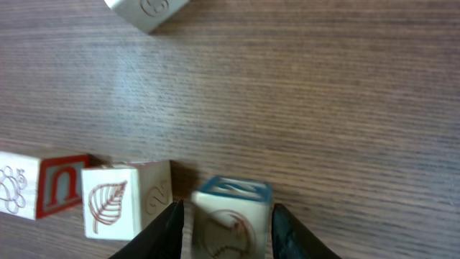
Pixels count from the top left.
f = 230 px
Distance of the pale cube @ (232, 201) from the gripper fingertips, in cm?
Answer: 1.8 cm
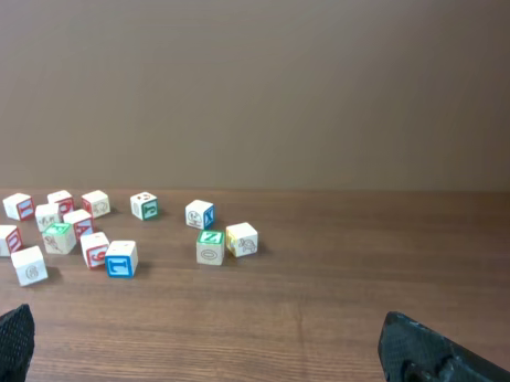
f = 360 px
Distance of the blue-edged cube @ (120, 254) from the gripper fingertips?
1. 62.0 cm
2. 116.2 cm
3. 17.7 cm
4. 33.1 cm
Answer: 4
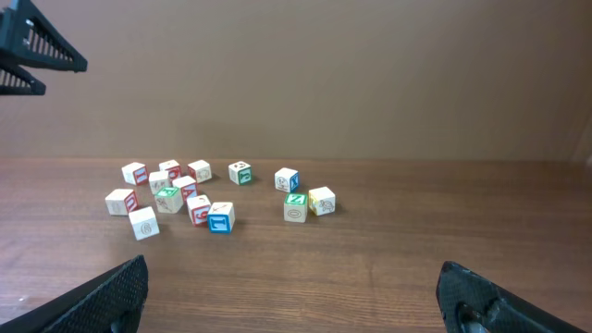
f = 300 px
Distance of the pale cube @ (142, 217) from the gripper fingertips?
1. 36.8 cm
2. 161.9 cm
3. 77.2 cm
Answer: 1
